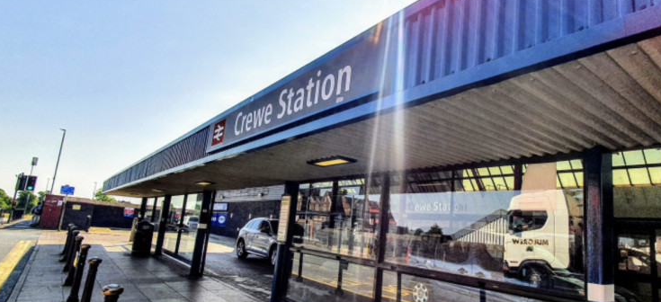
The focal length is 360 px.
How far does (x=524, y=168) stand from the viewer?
13.8 feet

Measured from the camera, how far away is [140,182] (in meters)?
11.2

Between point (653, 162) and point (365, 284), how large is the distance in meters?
10.5

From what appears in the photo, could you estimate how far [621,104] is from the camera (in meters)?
2.07

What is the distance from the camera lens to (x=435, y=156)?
399 centimetres

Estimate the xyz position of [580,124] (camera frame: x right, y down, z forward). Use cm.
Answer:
(182, -19, 247)

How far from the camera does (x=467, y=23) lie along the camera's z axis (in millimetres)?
2267

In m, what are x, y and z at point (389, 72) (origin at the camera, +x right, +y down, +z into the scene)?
(0.45, -0.58, 2.69)

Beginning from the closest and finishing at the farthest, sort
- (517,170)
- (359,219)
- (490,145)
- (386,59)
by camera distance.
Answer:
(386,59) < (490,145) < (517,170) < (359,219)

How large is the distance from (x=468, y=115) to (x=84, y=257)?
6871 millimetres

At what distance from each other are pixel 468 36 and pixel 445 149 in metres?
1.60

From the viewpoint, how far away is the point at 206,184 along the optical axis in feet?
30.7

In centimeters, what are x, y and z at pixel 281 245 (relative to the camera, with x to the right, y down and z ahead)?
(-84, 169, 634)

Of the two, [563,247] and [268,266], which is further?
[268,266]

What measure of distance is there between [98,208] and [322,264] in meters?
28.1

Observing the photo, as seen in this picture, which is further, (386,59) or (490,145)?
(490,145)

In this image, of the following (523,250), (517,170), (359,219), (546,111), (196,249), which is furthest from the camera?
(196,249)

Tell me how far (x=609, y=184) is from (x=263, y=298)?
6.82m

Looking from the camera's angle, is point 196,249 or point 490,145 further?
point 196,249

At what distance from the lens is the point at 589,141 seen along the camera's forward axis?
2.80 m

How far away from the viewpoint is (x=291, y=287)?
832cm

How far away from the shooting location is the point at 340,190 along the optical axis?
666 centimetres

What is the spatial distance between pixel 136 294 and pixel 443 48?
7.76 meters
